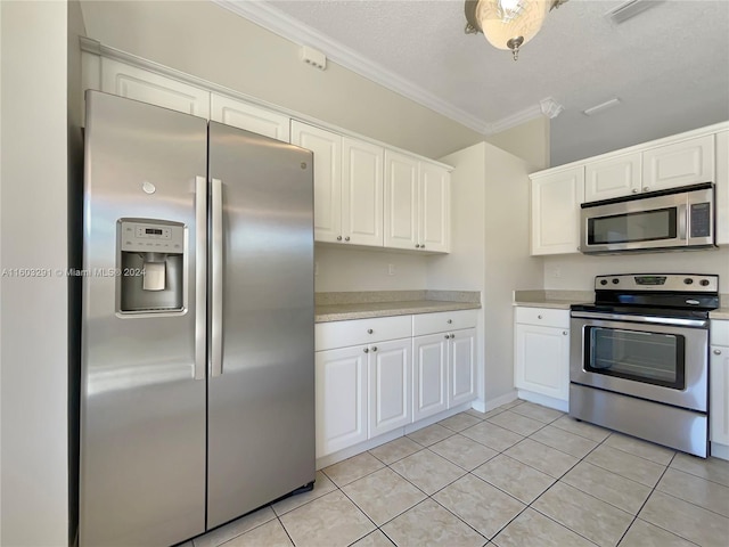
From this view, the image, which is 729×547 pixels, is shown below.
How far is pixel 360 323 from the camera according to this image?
6.42ft

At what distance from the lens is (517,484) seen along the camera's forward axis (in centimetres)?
172

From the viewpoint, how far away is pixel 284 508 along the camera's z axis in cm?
154

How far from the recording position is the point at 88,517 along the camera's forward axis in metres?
1.12

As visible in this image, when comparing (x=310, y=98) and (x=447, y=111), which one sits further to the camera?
(x=447, y=111)

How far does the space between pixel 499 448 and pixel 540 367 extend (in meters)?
0.99

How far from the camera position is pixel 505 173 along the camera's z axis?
9.39 feet

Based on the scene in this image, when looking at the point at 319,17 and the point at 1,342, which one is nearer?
the point at 1,342

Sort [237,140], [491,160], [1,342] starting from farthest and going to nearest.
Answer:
[491,160] > [237,140] > [1,342]

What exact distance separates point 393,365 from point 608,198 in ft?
7.57

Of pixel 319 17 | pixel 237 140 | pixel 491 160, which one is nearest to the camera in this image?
pixel 237 140

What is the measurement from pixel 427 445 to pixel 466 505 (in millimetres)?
595

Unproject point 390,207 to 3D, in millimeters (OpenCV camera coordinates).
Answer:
(203, -518, 2447)

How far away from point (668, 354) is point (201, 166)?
3.05m

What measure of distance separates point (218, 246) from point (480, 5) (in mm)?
1613

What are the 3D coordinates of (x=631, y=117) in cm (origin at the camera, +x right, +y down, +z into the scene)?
(297, -173, 344)

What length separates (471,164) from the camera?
2.75 m

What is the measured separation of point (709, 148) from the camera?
7.16 ft

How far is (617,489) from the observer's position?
1680 mm

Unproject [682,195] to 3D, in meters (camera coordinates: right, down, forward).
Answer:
(2.30, -0.56, 2.23)

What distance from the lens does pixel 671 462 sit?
193cm

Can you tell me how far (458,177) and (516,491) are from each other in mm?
2385

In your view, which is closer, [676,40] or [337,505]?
[337,505]
